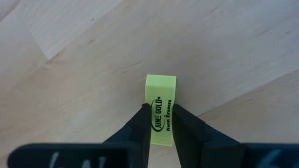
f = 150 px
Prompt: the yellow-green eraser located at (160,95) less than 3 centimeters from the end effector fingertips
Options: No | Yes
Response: Yes

